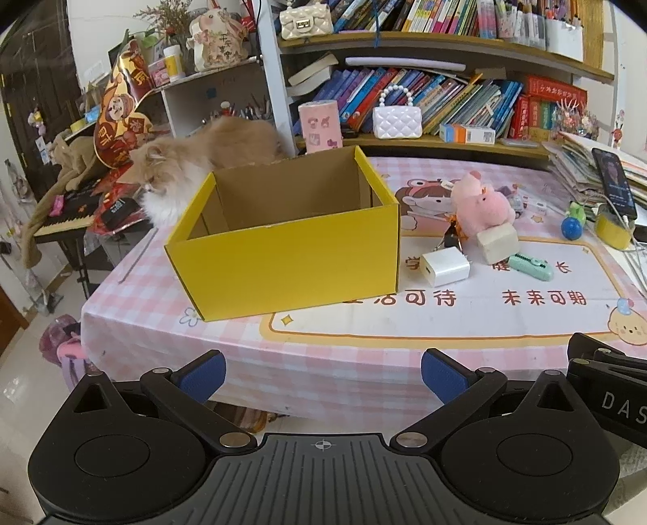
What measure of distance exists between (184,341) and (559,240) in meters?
0.589

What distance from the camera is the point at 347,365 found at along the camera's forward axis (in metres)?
0.294

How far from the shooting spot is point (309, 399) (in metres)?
0.351

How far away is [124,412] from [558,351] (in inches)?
14.40

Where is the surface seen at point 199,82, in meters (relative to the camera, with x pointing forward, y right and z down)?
(0.882, -0.467, -0.733)

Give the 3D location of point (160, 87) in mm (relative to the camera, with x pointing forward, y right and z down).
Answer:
(726, -536, -624)

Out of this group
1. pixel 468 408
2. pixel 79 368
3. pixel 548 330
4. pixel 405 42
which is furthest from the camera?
pixel 79 368

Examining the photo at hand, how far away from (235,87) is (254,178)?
2.463 ft

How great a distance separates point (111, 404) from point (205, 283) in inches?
10.29

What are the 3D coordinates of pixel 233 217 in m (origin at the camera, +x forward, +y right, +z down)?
(0.490, -0.155, -0.103)

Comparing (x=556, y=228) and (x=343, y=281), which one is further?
(x=556, y=228)

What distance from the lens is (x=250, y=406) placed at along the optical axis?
412 millimetres

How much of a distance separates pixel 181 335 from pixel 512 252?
446 mm

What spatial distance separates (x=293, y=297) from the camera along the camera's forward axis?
34.3 centimetres

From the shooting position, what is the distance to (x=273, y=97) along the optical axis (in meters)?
0.664

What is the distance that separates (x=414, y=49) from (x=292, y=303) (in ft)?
2.441

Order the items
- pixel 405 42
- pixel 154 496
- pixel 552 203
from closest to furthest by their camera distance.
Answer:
1. pixel 154 496
2. pixel 552 203
3. pixel 405 42

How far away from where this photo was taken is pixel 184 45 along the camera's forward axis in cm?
66.0

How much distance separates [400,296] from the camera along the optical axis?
0.348 m

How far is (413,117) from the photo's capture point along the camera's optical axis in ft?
2.162

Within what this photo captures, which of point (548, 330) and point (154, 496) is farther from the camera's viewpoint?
point (548, 330)

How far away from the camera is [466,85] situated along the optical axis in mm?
610

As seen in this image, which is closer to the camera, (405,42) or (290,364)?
(290,364)
